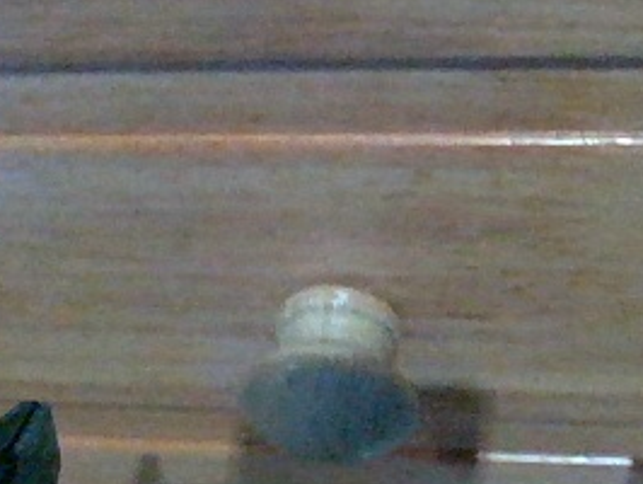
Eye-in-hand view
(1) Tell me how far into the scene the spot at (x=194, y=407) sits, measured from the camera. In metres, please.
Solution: 0.159
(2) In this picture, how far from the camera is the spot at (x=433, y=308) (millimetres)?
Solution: 136
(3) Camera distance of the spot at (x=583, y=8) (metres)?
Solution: 0.101
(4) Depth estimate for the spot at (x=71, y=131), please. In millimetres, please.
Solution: 123
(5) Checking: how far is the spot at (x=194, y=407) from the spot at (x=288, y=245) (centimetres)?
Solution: 4.2
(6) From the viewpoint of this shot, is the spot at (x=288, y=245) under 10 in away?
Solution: yes
